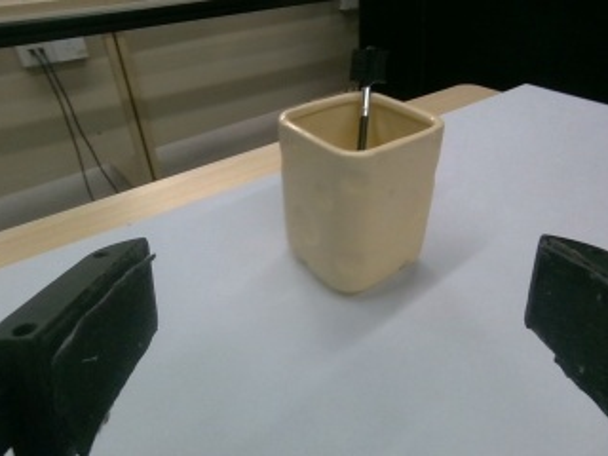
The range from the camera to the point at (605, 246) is 31.6 cm.
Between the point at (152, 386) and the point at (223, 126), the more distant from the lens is the point at (223, 126).
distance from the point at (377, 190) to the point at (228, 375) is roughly 13.3 cm
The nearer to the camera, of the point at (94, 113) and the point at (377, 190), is the point at (377, 190).
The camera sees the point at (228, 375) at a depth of 23.3 cm.
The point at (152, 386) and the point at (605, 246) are 33.6 cm apart.
